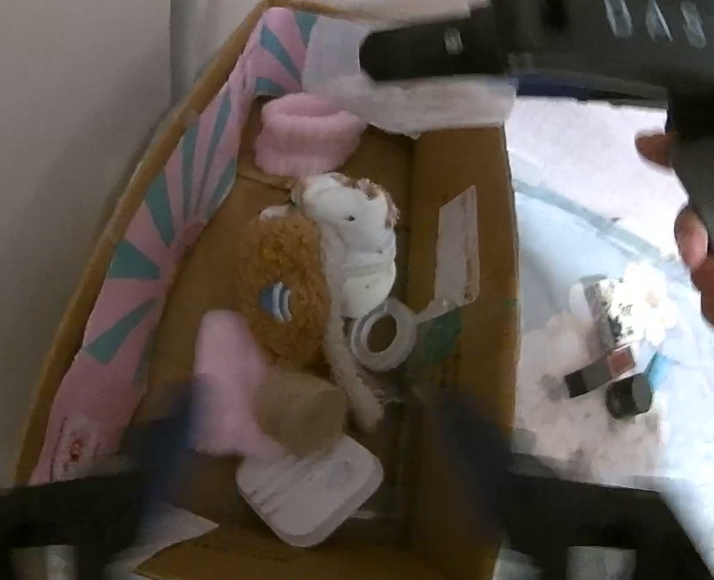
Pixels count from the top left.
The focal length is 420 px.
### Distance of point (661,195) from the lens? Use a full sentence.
The distance from the camera to point (661,195) is 0.326 m.

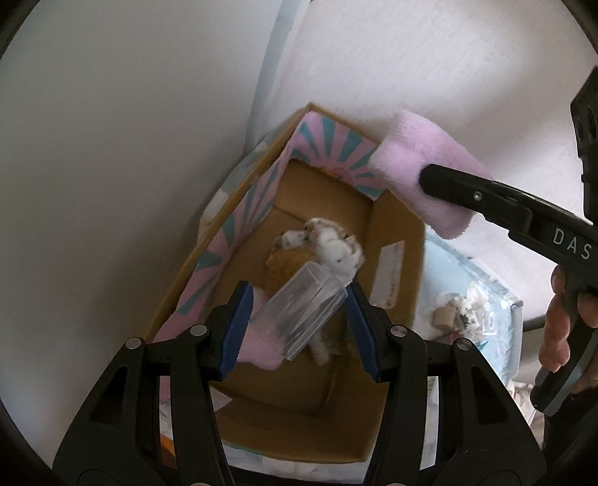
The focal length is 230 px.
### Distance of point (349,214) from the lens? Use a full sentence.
The distance from the camera to point (349,214) is 0.321 m.

